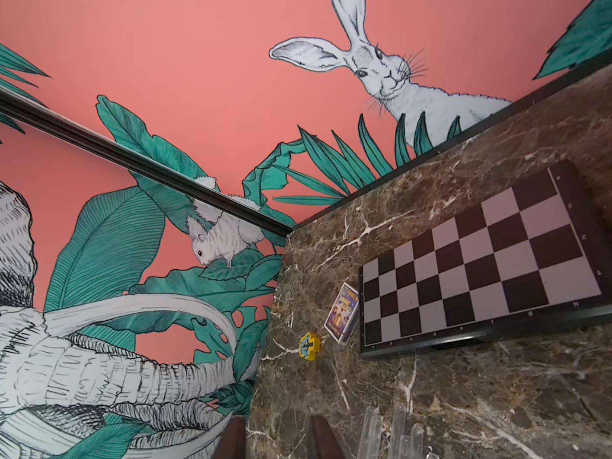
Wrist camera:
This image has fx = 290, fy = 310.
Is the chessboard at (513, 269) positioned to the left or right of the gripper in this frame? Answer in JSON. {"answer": "right"}
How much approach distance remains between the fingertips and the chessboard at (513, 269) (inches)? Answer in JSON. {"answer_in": 7.6}
